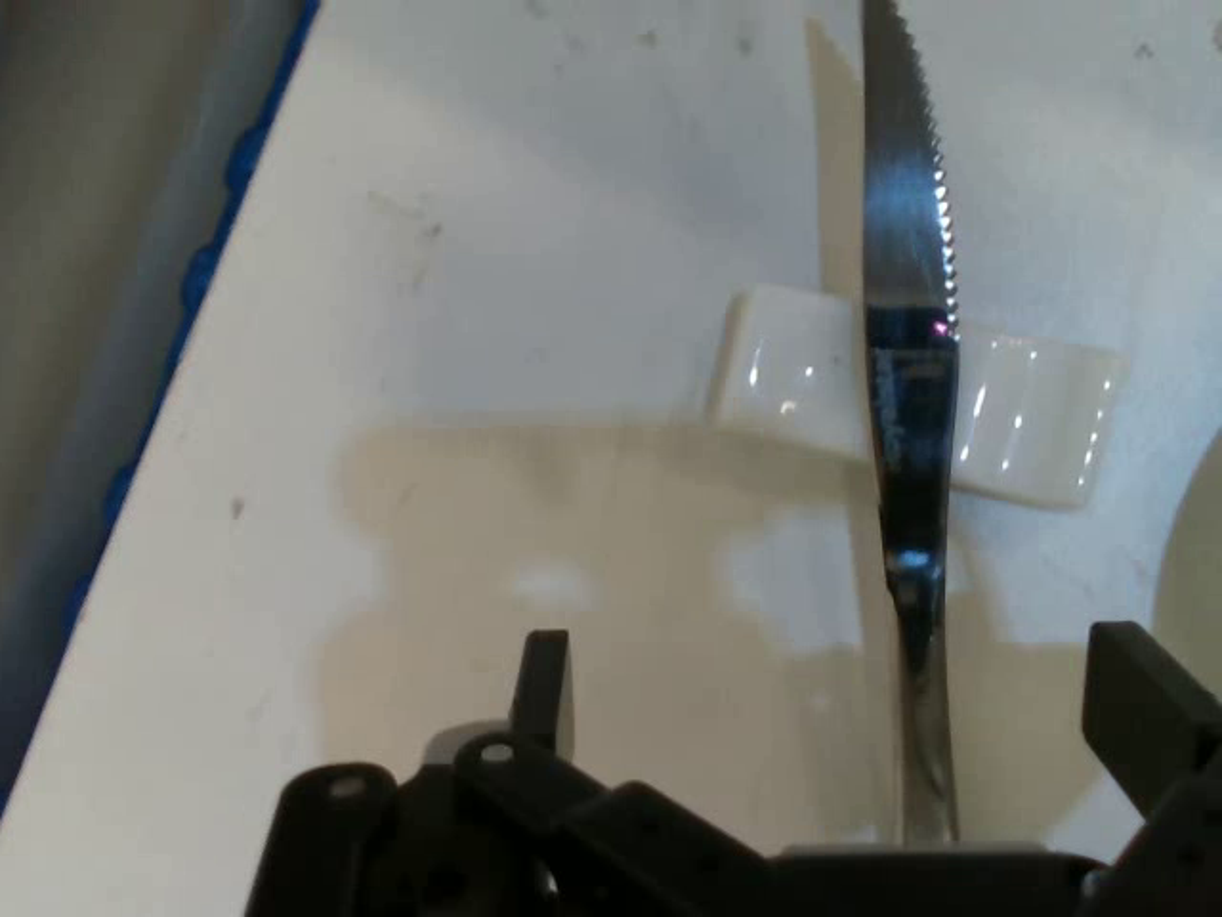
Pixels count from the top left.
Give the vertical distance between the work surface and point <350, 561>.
About 0.0 centimetres

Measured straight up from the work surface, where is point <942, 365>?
About 2.0 centimetres

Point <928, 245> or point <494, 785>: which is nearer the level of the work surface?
Point <928, 245>

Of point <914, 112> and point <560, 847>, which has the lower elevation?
Point <914, 112>

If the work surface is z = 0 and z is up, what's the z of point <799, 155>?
About 0.0 centimetres

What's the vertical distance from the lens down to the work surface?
About 25.3 centimetres

